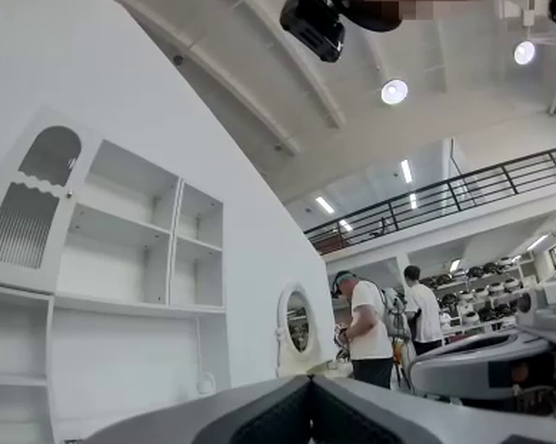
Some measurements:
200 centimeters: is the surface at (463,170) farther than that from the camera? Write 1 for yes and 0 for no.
1
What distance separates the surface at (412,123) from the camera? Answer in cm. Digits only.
391.2
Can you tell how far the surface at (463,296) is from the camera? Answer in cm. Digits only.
314.5
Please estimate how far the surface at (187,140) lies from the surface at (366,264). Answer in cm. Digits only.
372.2
